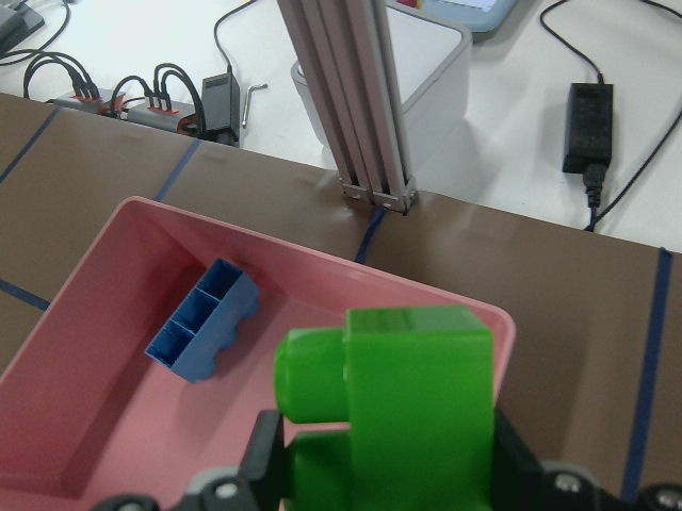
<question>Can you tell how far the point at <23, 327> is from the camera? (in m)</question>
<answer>0.507 m</answer>
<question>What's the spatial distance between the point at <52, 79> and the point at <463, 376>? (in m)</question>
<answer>0.889 m</answer>
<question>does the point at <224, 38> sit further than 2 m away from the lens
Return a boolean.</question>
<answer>false</answer>
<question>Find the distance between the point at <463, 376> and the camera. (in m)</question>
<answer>0.130 m</answer>
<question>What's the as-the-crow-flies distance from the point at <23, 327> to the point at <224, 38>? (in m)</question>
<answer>0.524 m</answer>
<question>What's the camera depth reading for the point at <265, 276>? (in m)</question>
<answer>0.430 m</answer>
